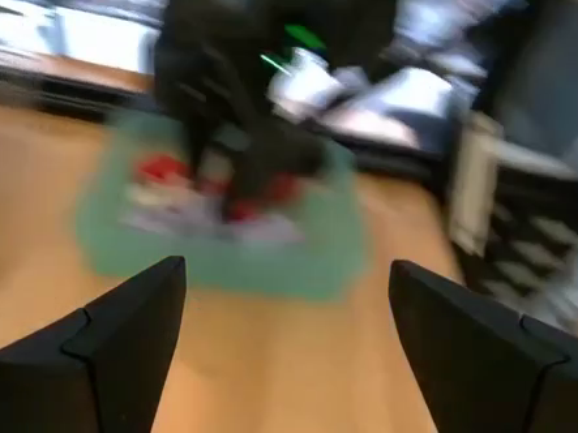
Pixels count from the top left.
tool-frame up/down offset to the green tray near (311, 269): down: 12 cm
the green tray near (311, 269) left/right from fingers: right: 4 cm
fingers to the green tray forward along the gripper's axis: 22 cm
